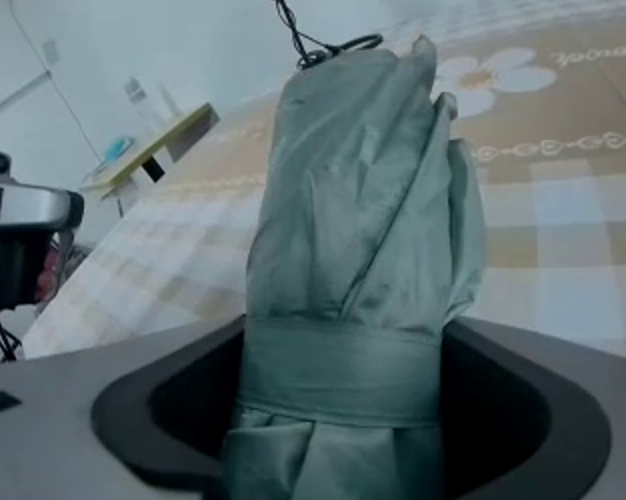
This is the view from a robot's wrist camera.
Give me the depth of the spot at 241,169.
A: 77.0 cm
B: 13.5 cm
C: 43.1 cm
D: 24.1 cm
Answer: C
I want the one farther from the camera, the spot at 255,325 or the spot at 157,135.
A: the spot at 157,135
B: the spot at 255,325
Answer: A
Checking: how far is the spot at 405,315 from my camera right now?
A: 8.9 cm
B: 5.4 cm
Answer: A
